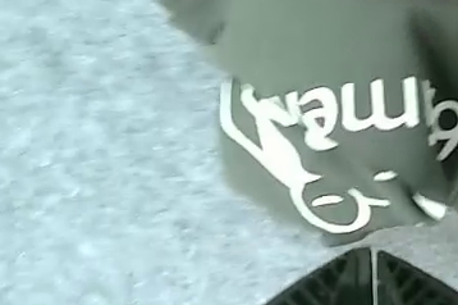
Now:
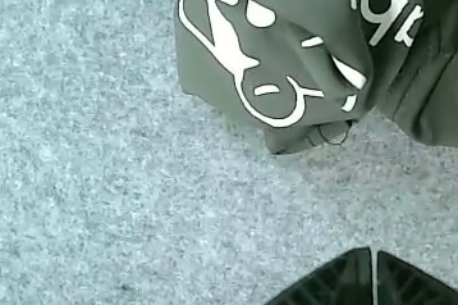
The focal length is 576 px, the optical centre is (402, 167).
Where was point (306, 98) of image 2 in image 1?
[371, 208]
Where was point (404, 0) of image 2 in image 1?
out of view
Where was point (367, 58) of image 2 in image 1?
[444, 185]
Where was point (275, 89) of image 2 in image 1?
[337, 199]
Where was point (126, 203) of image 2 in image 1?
[175, 293]
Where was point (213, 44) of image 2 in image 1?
[265, 155]
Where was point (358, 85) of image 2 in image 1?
[439, 216]
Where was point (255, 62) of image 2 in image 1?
[314, 177]
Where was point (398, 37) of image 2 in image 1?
out of view
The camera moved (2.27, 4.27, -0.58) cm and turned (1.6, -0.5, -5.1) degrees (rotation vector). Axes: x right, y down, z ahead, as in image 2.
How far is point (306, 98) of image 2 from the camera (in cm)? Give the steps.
In image 1: (371, 208)
Lens distortion: small
Corrected for the turn = (371, 208) rotated by (-1.6, 0.5, 5.1) degrees = (372, 221)
Shift in y = 221 - 98 = 123 px
Pixels from centre = 221 - 167 = 54 px
Depth = (focal length * move down - pixels from centre * move ahead) / shift = (576 * 4.27 - 54 * (-0.58)) / 123 = (2459.52 - (-31.32)) / 123 = 2490.84 / 123 = 20.3 cm
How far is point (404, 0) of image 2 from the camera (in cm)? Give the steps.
In image 1: out of view, so can't triangulate
Estimated depth: about 17.6 cm
